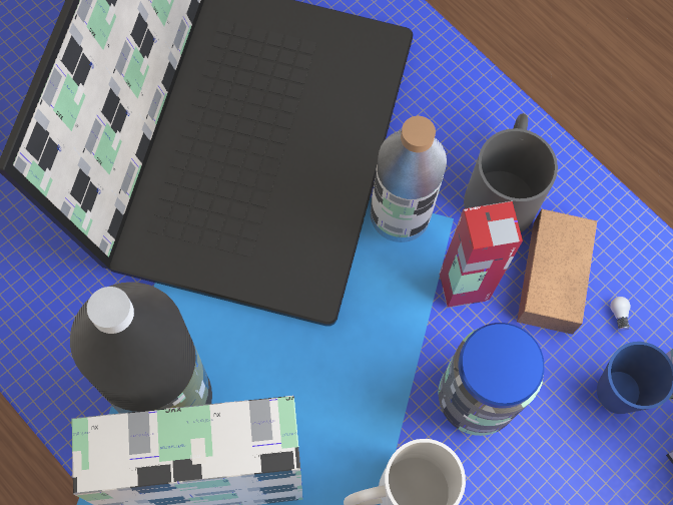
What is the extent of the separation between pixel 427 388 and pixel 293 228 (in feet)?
0.703

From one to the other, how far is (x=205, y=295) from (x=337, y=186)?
0.587ft

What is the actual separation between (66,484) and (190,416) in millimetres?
1108

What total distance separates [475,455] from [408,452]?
8.8 centimetres

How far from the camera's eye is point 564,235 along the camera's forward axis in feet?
3.391

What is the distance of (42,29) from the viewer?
45.15 inches

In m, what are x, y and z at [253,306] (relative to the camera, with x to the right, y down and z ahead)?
(-0.084, 0.054, 1.034)

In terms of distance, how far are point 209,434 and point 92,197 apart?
1.021 feet

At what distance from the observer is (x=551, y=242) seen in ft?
3.381

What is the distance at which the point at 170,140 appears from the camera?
1.090m

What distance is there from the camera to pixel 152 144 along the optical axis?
1.087 metres

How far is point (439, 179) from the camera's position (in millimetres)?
945

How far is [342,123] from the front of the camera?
1102mm

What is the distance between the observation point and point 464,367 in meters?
0.882

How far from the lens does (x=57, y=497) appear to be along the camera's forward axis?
1.788m

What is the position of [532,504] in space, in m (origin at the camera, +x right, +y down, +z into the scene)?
(0.191, 0.245, 0.983)

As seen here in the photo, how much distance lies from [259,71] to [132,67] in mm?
157

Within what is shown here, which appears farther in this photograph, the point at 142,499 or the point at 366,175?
the point at 366,175

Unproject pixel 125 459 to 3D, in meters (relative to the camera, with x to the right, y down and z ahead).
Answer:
(-0.160, 0.157, 0.775)
